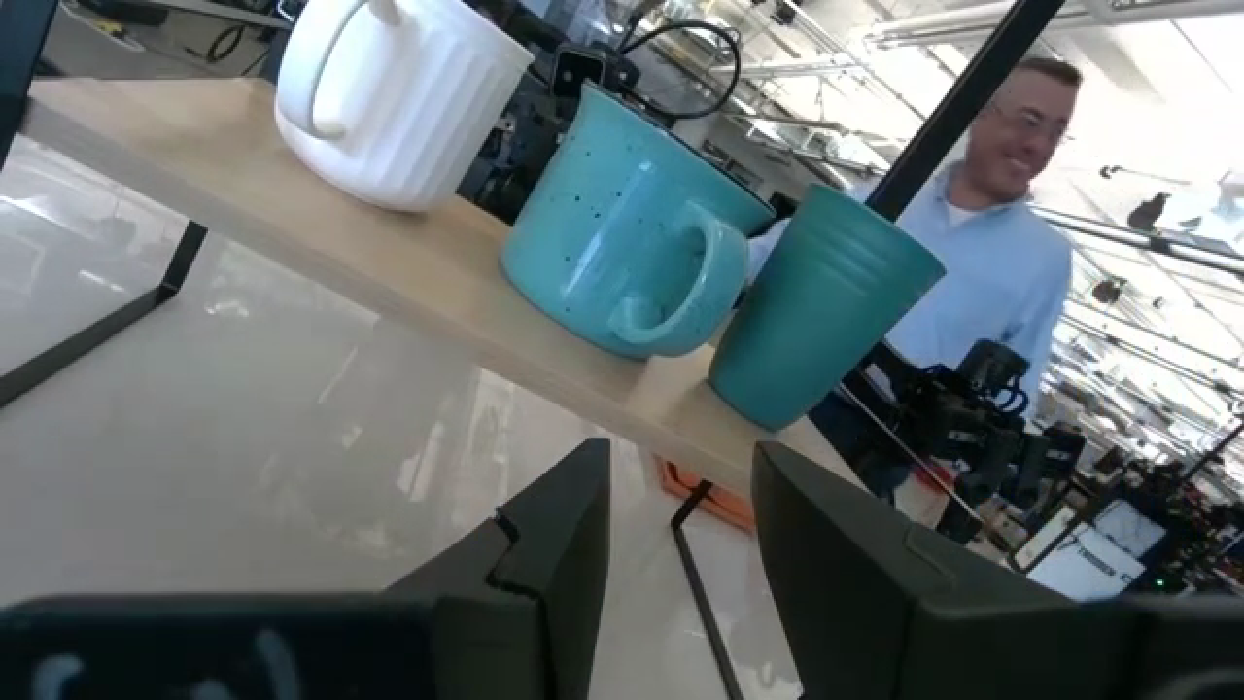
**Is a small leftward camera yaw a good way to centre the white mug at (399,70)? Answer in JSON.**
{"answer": "yes"}

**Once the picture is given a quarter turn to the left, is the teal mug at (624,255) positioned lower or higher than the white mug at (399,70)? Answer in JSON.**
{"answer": "higher"}

